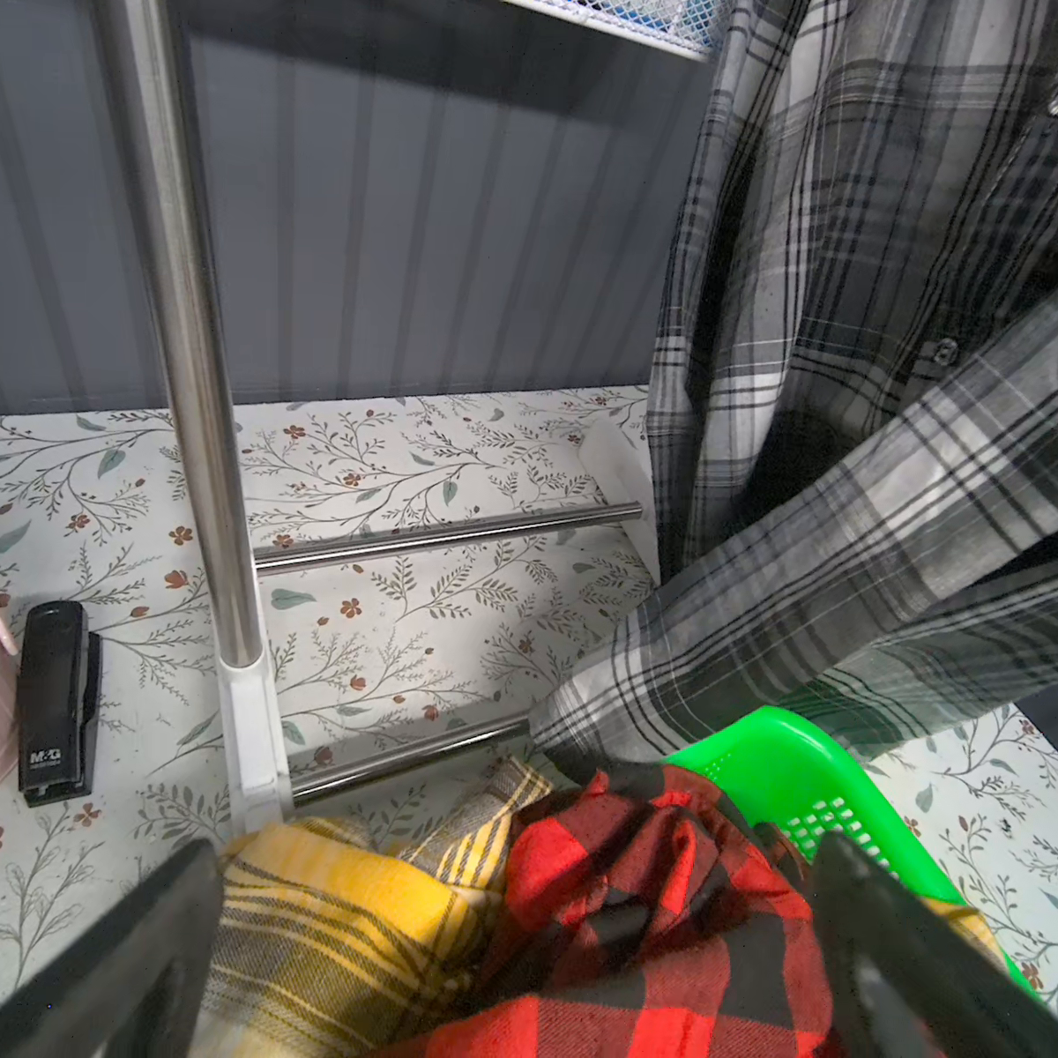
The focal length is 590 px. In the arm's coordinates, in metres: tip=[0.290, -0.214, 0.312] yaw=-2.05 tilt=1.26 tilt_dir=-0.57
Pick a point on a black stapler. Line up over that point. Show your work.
Black stapler: pixel (62, 648)
Spot straight below the gripper: (380, 1029)
Gap right in the image ≈ -0.199 m
Gap up in the image ≈ 0.164 m
Image right, in the arm's axes = (cos(yaw), sin(yaw)) = (cos(-2.05), sin(-2.05)) = (-0.461, -0.887)
Image up, in the arm's axes = (-sin(yaw), cos(yaw)) = (0.887, -0.461)
Move = gap right * image right + gap up * image up = -0.199 * (-0.461, -0.887) + 0.164 * (0.887, -0.461) = (0.237, 0.101) m
Target = tip + move = (0.290, -0.214) + (0.237, 0.101) = (0.527, -0.113) m
Distance to move = sqrt(0.237^2 + 0.101^2) = 0.258 m
Lined up already (within 0.02 m)? 0.258 >= 0.02, so no
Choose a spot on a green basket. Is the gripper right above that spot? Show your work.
Green basket: pixel (796, 784)
Spot straight below the gripper: (380, 1029)
Gap right in the image ≈ 0.249 m
Gap up in the image ≈ 0.125 m
Image right, in the arm's axes = (cos(yaw), sin(yaw)) = (cos(-2.05), sin(-2.05)) = (-0.461, -0.887)
Image up, in the arm's axes = (-sin(yaw), cos(yaw)) = (0.887, -0.461)
Move = gap right * image right + gap up * image up = 0.249 * (-0.461, -0.887) + 0.125 * (0.887, -0.461) = (-0.004, -0.278) m
Target = tip + move = (0.290, -0.214) + (-0.004, -0.278) = (0.286, -0.492) m
Distance to move = sqrt((-0.004)^2 + (-0.278)^2) = 0.278 m
Lined up (within 0.02 m)? 0.278 >= 0.02, so no
